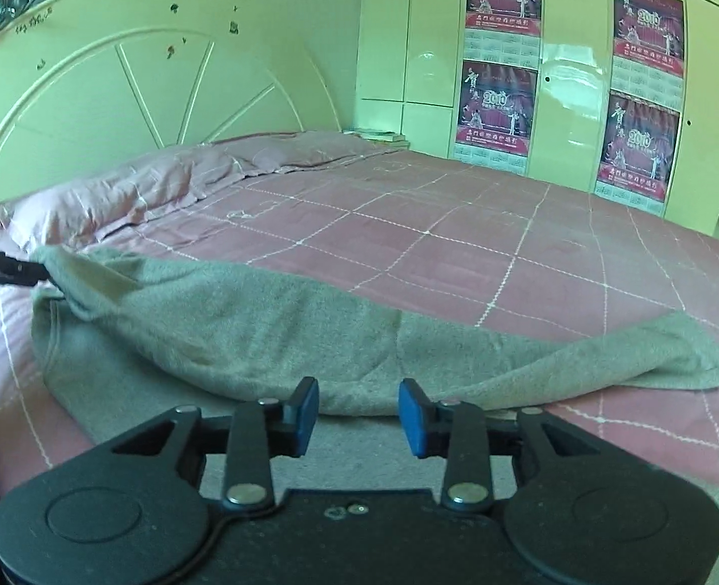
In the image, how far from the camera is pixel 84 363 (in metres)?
0.283

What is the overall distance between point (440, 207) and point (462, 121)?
1.279 m

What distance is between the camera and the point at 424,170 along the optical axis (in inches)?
44.72

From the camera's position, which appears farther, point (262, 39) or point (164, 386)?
point (262, 39)

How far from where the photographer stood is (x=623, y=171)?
142.8 centimetres

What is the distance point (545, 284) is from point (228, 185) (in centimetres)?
72.9

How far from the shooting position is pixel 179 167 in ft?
2.699

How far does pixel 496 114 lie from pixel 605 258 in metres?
1.353

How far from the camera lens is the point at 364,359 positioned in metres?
0.310

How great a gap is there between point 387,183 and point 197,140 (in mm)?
723

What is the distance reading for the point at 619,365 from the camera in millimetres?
297

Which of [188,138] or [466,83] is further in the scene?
[466,83]

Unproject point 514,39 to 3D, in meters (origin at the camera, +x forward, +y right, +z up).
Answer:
(1.418, 0.748, 1.232)

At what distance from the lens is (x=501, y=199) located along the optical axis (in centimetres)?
89.8

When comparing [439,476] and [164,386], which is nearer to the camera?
[439,476]

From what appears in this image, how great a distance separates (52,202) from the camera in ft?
1.789

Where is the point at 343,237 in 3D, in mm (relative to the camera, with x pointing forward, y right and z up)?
(601, -25, 88)
